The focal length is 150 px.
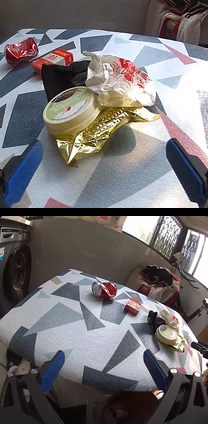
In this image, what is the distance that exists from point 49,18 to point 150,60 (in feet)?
3.356

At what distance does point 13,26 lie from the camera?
3.204ft

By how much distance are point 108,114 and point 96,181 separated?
0.288 feet

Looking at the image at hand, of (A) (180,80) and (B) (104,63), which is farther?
(A) (180,80)

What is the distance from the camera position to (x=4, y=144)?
20.0 centimetres

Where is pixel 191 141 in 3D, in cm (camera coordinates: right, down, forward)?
(12.7, 5.6, 19.3)

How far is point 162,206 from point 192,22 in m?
0.863

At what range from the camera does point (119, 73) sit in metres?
0.207

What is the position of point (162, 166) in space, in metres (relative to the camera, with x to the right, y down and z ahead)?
(0.073, 0.079, 0.173)

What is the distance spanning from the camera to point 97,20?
109.4 centimetres

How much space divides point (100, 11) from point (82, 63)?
98.1cm

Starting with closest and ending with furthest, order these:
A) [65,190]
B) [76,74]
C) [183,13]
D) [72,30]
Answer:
1. [65,190]
2. [76,74]
3. [72,30]
4. [183,13]

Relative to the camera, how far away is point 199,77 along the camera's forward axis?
0.303 m

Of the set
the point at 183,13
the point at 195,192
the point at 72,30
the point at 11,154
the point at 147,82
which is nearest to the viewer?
the point at 195,192

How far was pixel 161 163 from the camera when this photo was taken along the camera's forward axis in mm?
176

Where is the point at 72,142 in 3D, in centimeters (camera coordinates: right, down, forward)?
(-3.7, 4.5, 17.3)

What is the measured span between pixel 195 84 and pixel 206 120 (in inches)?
3.93

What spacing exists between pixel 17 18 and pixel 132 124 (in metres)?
1.242

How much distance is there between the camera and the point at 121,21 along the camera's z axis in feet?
3.670

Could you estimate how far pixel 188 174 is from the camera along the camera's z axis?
7.5cm

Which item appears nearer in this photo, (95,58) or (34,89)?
(95,58)

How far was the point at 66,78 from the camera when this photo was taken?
0.873 feet

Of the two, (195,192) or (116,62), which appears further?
(116,62)
